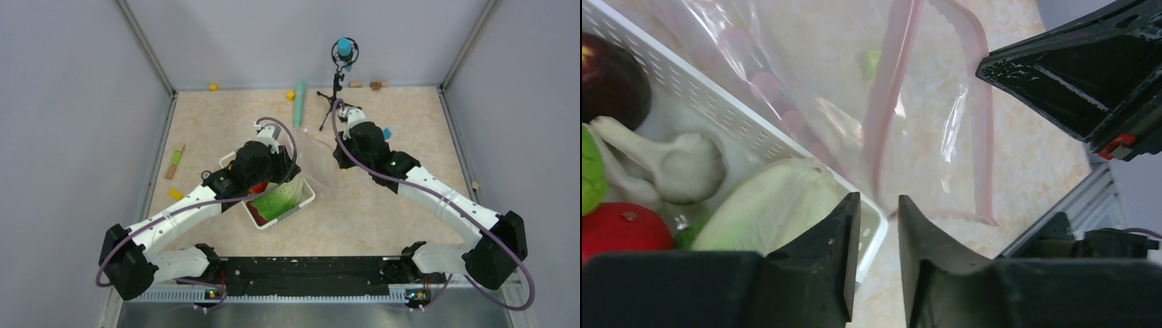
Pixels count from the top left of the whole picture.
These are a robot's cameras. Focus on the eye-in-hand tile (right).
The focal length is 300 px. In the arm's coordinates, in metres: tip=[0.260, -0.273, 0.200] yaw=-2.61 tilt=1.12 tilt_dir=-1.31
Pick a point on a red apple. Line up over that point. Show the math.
Red apple: pixel (623, 229)
Going straight down, the gripper lands at: (830, 207)
Gap right in the picture ≈ -0.121 m
Gap up in the picture ≈ -0.016 m
Picture right, in the arm's axes = (cos(yaw), sin(yaw)) = (cos(-2.61), sin(-2.61)) = (-0.862, -0.507)
Picture up, in the arm's axes = (-sin(yaw), cos(yaw)) = (0.507, -0.862)
Move = gap right × picture right + gap up × picture up = -0.121 × (-0.862, -0.507) + (-0.016) × (0.507, -0.862) = (0.096, 0.075) m
Goal = tip + move = (0.260, -0.273) + (0.096, 0.075) = (0.356, -0.198) m
Distance to move = √(0.096² + 0.075²) = 0.122 m
Lined up already (within 0.02 m)? 0.122 ≥ 0.02, so no
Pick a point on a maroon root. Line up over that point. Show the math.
Maroon root: pixel (609, 82)
Going straight down, the gripper lands at: (830, 207)
Gap right in the picture ≈ -0.138 m
Gap up in the picture ≈ 0.075 m
Picture right, in the arm's axes = (cos(yaw), sin(yaw)) = (cos(-2.61), sin(-2.61)) = (-0.862, -0.507)
Picture up, in the arm's axes = (-sin(yaw), cos(yaw)) = (0.507, -0.862)
Move = gap right × picture right + gap up × picture up = -0.138 × (-0.862, -0.507) + 0.075 × (0.507, -0.862) = (0.157, 0.005) m
Goal = tip + move = (0.260, -0.273) + (0.157, 0.005) = (0.417, -0.268) m
Distance to move = √(0.157² + 0.005²) = 0.157 m
Lined up already (within 0.02 m)? 0.157 ≥ 0.02, so no
